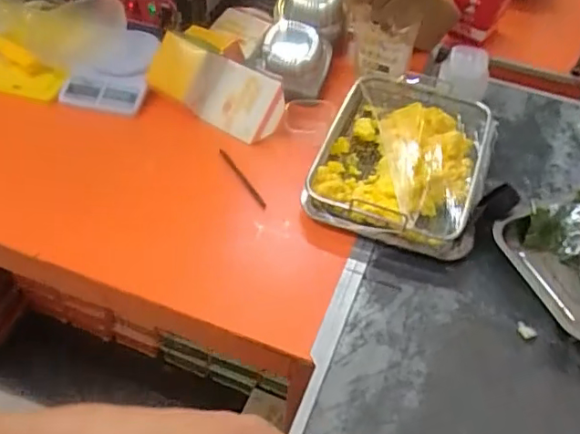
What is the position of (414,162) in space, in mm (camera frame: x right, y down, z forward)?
(186, -81, 839)

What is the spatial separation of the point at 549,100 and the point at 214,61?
1.995 ft

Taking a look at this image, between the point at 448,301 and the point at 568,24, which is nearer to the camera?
the point at 448,301

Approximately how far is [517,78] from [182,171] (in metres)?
0.647

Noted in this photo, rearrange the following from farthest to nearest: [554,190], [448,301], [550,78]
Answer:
1. [550,78]
2. [554,190]
3. [448,301]

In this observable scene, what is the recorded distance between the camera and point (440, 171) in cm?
81.5

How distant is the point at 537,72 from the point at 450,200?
0.462 meters

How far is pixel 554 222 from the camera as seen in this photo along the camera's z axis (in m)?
0.780

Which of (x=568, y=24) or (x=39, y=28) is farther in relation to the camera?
(x=568, y=24)

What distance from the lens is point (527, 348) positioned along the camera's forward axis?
0.689 meters

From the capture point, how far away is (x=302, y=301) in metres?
0.969

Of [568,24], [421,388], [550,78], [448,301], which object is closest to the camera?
[421,388]

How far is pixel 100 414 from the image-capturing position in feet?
0.925

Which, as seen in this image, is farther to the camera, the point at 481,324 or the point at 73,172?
the point at 73,172

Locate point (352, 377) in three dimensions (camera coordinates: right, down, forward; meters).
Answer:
(0.073, 0.187, 0.654)

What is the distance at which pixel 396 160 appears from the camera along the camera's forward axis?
867 millimetres

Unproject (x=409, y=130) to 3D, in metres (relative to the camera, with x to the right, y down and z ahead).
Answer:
(0.191, -0.137, 0.894)

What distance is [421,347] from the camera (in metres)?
0.682

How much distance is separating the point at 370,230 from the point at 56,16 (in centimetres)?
77.2

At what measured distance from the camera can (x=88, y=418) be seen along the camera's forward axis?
0.278 metres

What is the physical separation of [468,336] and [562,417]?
5.18 inches

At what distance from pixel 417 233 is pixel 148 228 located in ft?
1.757

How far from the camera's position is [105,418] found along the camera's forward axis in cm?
27.8
